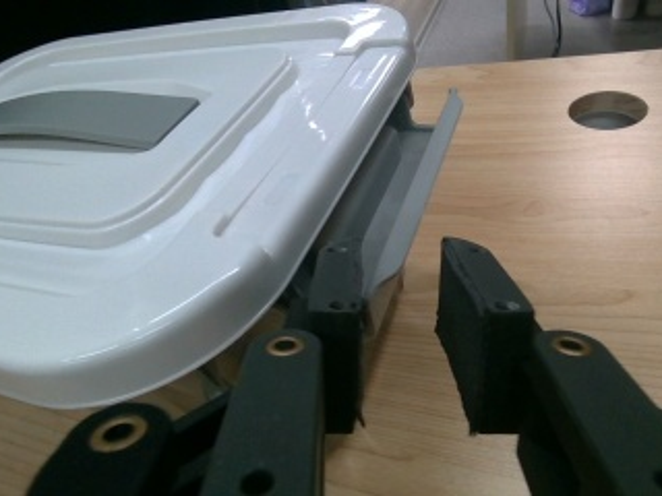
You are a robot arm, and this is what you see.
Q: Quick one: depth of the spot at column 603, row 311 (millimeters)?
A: I'd say 200 millimeters.
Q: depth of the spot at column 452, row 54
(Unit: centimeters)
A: Its depth is about 178.5 centimeters.
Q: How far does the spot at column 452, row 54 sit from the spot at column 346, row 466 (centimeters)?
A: ~188.7 centimeters
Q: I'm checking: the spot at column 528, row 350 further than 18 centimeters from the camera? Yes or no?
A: No.
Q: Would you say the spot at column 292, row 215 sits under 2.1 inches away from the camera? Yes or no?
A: No.
